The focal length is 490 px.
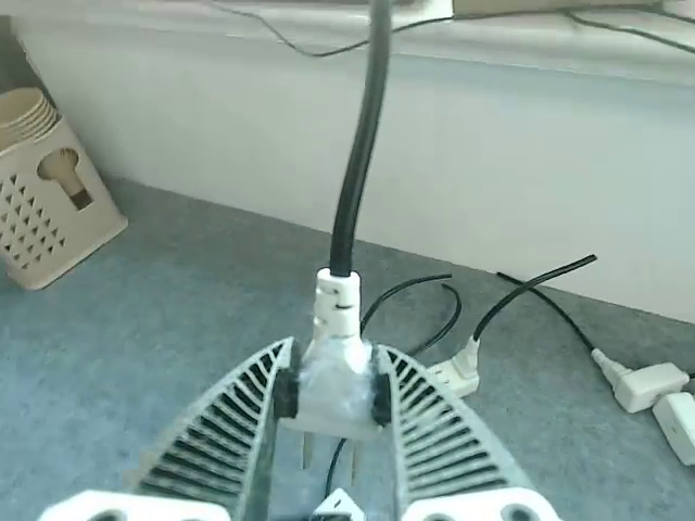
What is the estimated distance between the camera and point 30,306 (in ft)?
1.784

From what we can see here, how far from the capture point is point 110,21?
50.9 cm

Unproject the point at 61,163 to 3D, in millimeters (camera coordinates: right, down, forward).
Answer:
(-338, -111, 556)

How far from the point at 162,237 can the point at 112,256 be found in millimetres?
60

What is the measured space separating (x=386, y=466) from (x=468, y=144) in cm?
27.8

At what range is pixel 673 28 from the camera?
0.289m

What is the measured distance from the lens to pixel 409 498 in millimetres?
81

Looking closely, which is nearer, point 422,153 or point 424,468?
point 424,468

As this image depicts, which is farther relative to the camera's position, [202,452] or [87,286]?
[87,286]

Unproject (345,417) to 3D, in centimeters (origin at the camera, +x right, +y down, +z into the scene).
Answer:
(-0.3, 3.8, 12.0)

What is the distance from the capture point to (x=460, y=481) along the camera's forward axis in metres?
0.084

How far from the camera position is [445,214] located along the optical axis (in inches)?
19.75

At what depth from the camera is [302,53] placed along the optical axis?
43.4cm

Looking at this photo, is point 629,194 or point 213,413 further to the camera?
point 629,194

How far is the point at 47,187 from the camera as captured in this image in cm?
54.7

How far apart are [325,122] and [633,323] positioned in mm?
343

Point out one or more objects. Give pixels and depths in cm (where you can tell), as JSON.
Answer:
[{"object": "stiff black cord", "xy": [364, 142]}, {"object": "white two-prong plug", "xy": [333, 396], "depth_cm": 11.9}, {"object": "grey worktop", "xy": [164, 305], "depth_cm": 52.3}]

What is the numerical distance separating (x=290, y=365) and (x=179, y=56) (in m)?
0.478
